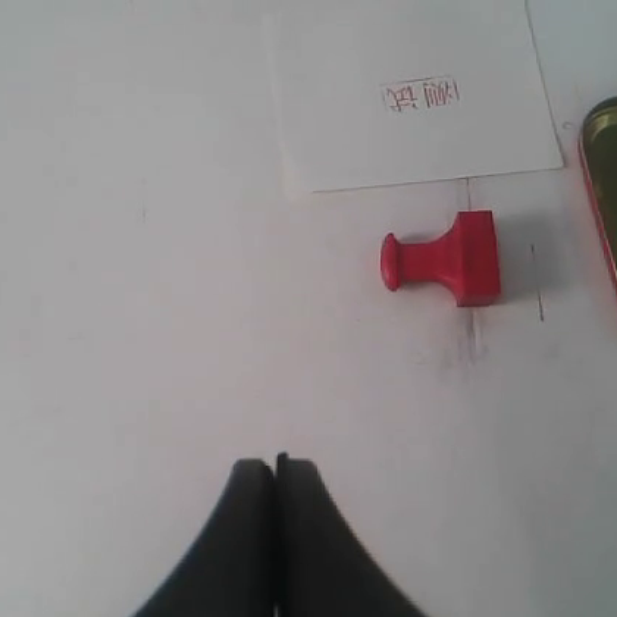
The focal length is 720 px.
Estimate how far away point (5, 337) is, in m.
0.340
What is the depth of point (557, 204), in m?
0.366
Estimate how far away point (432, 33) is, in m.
0.392
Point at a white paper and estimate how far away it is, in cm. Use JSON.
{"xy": [398, 91], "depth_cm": 38.2}
